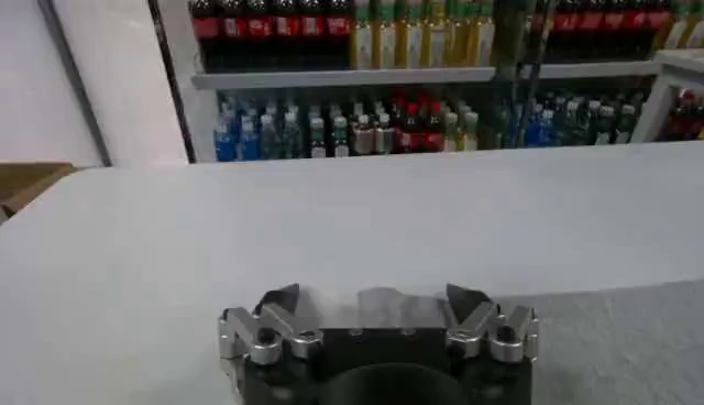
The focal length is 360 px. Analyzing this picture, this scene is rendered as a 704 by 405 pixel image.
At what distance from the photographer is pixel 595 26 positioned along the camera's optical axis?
3.575 ft

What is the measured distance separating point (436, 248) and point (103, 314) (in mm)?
220

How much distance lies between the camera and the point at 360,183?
35.2 centimetres

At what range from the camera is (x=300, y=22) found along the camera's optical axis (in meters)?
0.986

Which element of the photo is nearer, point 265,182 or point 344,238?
point 344,238

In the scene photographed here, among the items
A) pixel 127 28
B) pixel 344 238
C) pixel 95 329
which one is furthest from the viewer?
pixel 127 28

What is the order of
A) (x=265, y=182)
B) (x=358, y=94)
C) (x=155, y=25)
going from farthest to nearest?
(x=358, y=94) > (x=155, y=25) > (x=265, y=182)

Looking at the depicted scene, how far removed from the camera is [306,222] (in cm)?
29.6

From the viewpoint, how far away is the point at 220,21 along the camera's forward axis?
966 millimetres

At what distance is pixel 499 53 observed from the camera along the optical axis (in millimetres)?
1069

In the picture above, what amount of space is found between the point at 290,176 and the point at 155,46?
153.5 cm

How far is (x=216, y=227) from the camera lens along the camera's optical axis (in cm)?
29.1

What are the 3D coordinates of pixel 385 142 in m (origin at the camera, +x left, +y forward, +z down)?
(-0.105, 1.176, -0.209)

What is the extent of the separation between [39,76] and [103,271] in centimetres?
183.9

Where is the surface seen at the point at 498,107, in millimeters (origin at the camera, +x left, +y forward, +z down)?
(-448, 1112, -307)

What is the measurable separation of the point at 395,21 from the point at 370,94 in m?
0.300

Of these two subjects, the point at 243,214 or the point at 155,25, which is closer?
the point at 243,214

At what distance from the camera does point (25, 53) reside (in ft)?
4.876

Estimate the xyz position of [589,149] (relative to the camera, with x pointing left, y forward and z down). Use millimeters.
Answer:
(-276, 421, -68)

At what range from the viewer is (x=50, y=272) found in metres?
0.247

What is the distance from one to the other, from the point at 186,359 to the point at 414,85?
1.207 metres

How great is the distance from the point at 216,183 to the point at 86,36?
5.348 feet

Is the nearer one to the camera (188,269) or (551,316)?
(551,316)
